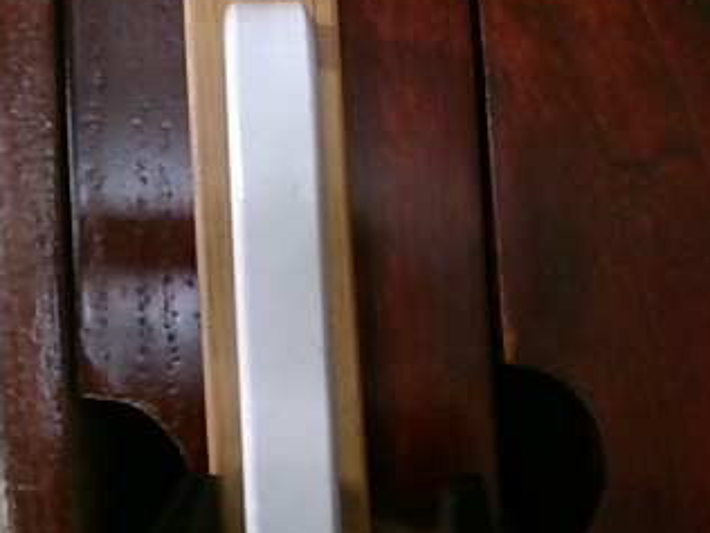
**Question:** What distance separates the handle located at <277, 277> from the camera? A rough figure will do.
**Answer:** 5 inches.

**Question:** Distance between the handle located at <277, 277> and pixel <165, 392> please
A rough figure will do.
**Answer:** 2 inches.

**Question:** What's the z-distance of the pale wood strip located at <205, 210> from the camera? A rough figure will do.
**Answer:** 6 inches.

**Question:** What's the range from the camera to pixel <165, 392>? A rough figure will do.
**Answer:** 7 inches.

